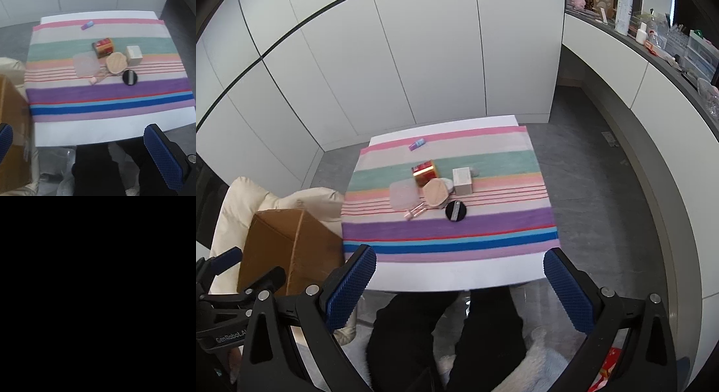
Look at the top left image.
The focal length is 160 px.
**Question:** what is distance between the white table at pixel (104, 127) and the beige puff at pixel (116, 63)
[A] 20.3cm
[B] 40.3cm
[C] 10.2cm
[D] 80.0cm
**Answer:** A

**Question:** The beige puff at pixel (116, 63): how wide?
[A] 1.6cm
[B] 6.9cm
[C] 2.6cm
[D] 4.2cm
**Answer:** B

